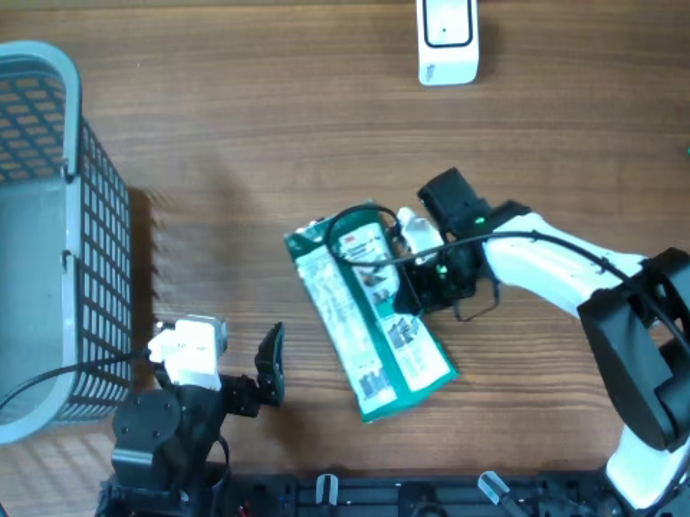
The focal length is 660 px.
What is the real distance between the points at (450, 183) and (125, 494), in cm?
45.1
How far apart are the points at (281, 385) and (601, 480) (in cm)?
36.1
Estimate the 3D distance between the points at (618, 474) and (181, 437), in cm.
42.6
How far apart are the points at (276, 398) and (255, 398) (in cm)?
2.3
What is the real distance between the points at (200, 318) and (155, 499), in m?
0.226
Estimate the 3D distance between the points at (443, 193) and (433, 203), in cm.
2.8
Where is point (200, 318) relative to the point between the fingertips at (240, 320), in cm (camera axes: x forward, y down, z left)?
0.6, -0.3, 4.8
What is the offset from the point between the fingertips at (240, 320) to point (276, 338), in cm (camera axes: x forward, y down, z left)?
-3.8, 1.5, -4.7
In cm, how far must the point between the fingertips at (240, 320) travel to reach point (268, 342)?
6.8
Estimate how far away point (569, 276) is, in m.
0.533
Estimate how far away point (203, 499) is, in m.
0.683
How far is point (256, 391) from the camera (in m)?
0.699
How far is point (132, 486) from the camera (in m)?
0.567
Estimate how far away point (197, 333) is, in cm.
75.4
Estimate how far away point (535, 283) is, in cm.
60.5
